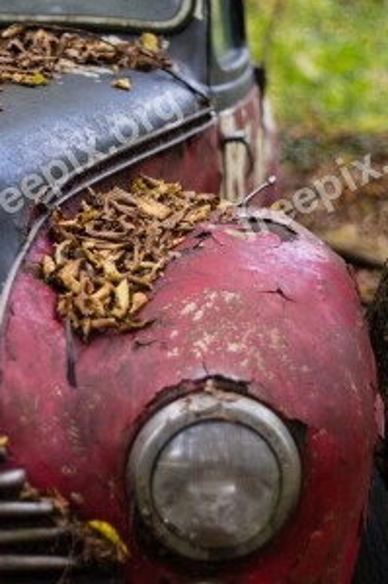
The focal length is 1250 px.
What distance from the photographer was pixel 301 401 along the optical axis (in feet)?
7.81

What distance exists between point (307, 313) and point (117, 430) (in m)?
0.49

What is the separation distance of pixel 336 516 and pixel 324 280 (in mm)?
572

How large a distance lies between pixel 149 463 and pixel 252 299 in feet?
1.48

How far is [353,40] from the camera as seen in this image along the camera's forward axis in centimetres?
1655

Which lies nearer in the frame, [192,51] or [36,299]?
[36,299]

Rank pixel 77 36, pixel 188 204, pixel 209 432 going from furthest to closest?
pixel 77 36, pixel 188 204, pixel 209 432

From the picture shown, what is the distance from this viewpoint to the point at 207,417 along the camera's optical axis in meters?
2.29

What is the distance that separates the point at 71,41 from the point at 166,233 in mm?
1116

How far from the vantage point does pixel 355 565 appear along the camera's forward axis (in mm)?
2760

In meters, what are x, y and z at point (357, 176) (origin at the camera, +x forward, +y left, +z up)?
(10.25, -1.34, 0.94)

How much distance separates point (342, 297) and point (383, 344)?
87 cm

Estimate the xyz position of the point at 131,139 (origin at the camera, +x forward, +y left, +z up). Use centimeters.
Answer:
(335, 17, 41)

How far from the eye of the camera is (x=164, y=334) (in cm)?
249

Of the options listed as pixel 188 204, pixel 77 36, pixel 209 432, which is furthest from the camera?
pixel 77 36

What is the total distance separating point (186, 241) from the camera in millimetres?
2847

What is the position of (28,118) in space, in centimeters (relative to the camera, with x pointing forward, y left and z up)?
(305, 41, 43)

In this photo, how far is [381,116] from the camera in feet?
51.3

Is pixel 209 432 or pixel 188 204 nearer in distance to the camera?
pixel 209 432

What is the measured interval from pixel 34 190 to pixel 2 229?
0.61ft

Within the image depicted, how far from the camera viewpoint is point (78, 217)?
9.60 feet

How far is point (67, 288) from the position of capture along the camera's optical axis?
2.64m

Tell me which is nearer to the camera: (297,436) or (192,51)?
(297,436)
